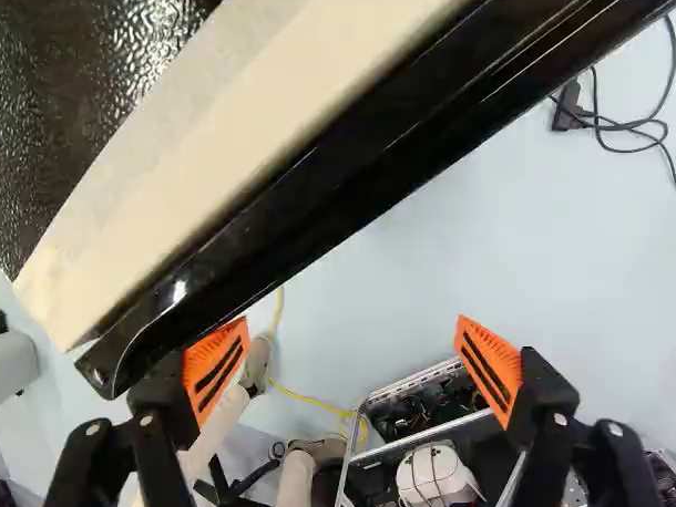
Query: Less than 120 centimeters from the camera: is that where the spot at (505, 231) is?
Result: Yes
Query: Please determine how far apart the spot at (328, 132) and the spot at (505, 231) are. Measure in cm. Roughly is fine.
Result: My estimate is 89 centimeters.
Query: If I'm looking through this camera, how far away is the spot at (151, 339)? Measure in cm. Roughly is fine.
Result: 16 centimeters, roughly.
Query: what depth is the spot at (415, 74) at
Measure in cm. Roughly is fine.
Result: About 10 centimeters from the camera.
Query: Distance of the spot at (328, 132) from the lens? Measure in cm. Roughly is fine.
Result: Its depth is about 10 centimeters.
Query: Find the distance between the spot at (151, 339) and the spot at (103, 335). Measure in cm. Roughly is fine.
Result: I'd say 3 centimeters.
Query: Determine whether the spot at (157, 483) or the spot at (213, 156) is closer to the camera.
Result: The spot at (157, 483) is the nearer one.
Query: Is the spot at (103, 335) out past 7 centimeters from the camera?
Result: Yes
